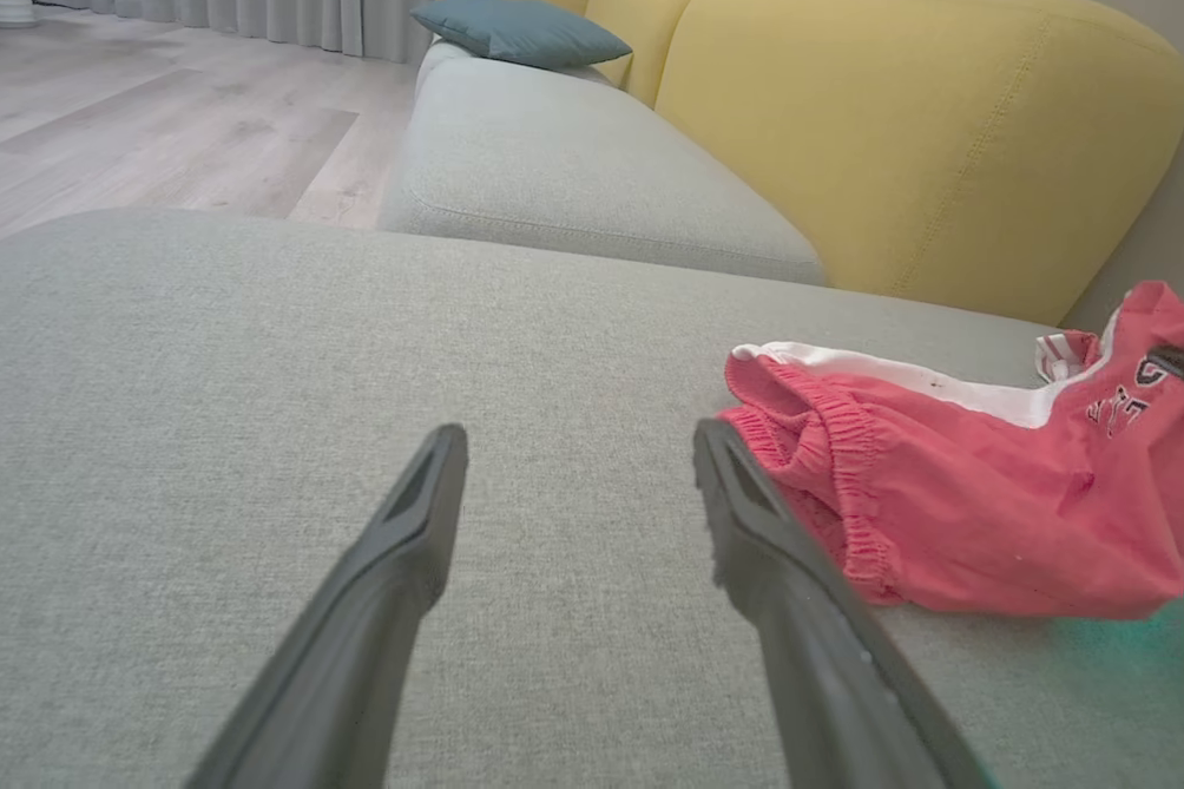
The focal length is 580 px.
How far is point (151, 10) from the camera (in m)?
2.956
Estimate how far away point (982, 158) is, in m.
0.620
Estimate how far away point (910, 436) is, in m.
0.225
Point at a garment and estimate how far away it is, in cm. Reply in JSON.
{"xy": [993, 498], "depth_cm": 21.3}
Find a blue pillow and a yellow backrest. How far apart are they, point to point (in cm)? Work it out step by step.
Blue pillow: at (506, 30), depth ≈ 150.9 cm
Yellow backrest: at (946, 118), depth ≈ 63.8 cm
Offset in the image plane ≈ 88.5 cm
Depth offset = 150.9 - 63.8 = 87.1 cm
Total distance = sqrt(offset in the image plane^2 + depth offset^2) = sqrt(88.5^2 + 87.1^2) = 124.2 cm
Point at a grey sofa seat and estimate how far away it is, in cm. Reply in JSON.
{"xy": [133, 413], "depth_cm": 23.2}
